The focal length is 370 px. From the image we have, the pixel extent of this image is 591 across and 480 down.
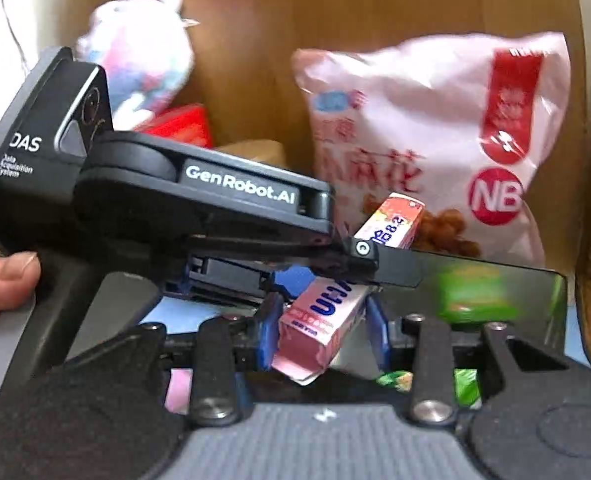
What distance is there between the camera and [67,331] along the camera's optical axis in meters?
0.112

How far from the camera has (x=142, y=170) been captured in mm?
89

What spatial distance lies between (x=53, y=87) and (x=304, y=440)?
146mm

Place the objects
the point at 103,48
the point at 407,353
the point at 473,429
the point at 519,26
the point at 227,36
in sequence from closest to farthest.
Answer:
the point at 473,429 < the point at 407,353 < the point at 519,26 < the point at 103,48 < the point at 227,36

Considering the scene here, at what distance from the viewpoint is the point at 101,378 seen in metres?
0.063

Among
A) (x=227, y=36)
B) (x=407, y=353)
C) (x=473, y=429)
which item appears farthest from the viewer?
(x=227, y=36)

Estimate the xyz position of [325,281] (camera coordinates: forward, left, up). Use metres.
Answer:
(0.139, -0.011, -0.016)

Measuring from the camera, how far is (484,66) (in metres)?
0.228

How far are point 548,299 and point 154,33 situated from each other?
425 mm

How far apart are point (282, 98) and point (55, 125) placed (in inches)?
11.38

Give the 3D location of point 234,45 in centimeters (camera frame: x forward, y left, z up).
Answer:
(36.1, 7.0, 21.0)

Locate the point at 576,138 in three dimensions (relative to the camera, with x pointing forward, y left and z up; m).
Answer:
(0.232, -0.230, 0.080)

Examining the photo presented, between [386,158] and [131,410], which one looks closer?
[131,410]

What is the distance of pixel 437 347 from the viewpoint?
0.259 feet

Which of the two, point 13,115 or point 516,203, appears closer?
point 13,115

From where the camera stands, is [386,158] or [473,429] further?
[386,158]

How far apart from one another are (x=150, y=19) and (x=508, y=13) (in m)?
0.351

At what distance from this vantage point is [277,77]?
0.355 metres

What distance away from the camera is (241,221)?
0.099m

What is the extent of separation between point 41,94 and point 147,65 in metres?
0.247

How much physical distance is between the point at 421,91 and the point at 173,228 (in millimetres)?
222

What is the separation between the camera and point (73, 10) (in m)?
0.448

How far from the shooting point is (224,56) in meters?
0.374
